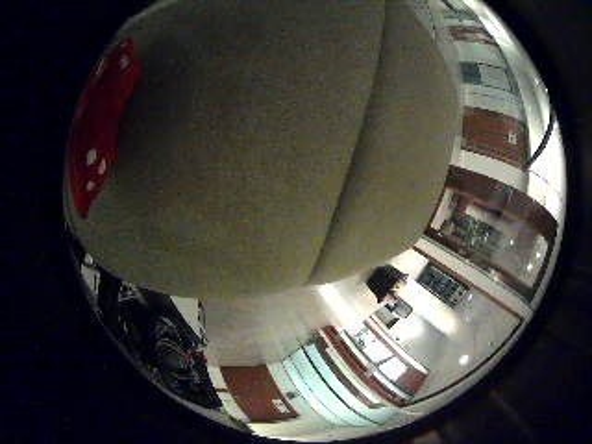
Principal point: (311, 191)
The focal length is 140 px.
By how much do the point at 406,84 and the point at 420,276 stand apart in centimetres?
634.5

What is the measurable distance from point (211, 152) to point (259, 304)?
117.1cm

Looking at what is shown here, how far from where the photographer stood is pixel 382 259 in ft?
1.066

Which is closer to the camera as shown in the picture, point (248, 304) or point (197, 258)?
point (197, 258)

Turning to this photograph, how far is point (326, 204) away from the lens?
158 millimetres

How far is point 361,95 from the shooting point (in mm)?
131

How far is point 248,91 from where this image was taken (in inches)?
3.32

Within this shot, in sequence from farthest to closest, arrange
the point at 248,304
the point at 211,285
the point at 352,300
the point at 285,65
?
the point at 352,300 → the point at 248,304 → the point at 211,285 → the point at 285,65

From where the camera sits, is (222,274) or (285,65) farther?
(222,274)

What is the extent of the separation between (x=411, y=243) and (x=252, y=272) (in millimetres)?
560

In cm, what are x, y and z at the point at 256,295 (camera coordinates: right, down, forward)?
(-8.3, 15.8, 16.0)

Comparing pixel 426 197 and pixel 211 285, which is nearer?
pixel 211 285

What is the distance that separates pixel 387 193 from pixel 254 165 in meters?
0.204

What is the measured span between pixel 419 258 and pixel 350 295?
2078 millimetres

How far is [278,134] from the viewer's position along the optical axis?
0.352 ft

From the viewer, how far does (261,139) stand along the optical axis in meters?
0.103

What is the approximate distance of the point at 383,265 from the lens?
5.026ft

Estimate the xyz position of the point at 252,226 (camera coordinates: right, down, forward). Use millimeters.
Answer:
(-59, 38, 124)

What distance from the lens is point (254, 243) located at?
0.131m

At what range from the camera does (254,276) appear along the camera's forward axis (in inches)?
5.75

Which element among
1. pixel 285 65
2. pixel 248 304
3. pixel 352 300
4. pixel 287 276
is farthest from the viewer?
pixel 352 300

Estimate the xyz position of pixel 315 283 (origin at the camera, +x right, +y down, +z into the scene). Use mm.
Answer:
(5, 174, 217)

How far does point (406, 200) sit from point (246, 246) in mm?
304
